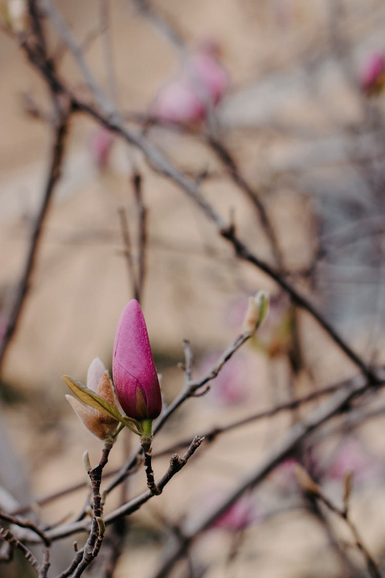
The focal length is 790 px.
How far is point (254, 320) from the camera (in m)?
0.417
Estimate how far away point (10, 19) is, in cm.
56.1
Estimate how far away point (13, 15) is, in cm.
56.5
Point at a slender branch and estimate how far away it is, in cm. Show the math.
Location: (178, 179)
Edges: (25, 43), (374, 378)
Size in pixels = √((374 − 25)² + (378 − 43)²) = 484 px
Physical size ≈ 31.0 cm
Distance = focal length × physical size / size in pixels = 790 × 31.0 / 484 = 50.6 cm
